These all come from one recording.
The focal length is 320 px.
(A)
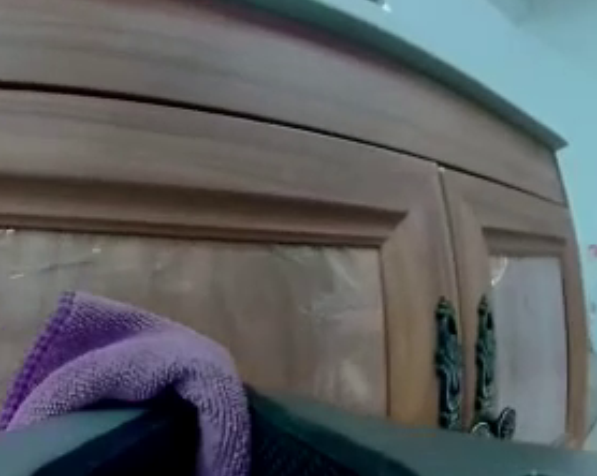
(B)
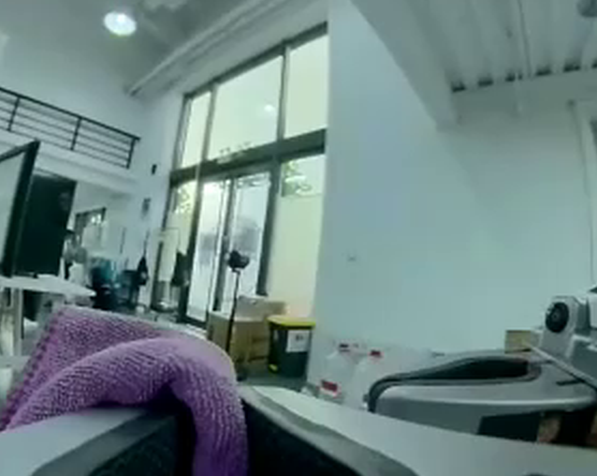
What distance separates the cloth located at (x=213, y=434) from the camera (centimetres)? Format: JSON {"answer_cm": 7.7}
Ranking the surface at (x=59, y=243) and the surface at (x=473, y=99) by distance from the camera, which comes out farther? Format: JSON {"answer": "surface at (x=473, y=99)"}
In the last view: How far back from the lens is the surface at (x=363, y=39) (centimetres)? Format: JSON {"answer_cm": 346.8}
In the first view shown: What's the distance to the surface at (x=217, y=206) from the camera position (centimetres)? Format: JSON {"answer_cm": 11.9}
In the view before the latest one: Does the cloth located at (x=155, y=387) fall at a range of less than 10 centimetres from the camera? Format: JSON {"answer": true}
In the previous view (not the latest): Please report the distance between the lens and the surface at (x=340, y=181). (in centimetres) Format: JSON {"answer_cm": 15.2}
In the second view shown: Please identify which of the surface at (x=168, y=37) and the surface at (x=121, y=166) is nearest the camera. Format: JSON {"answer": "surface at (x=168, y=37)"}
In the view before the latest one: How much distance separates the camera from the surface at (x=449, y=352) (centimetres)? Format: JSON {"answer_cm": 16.7}
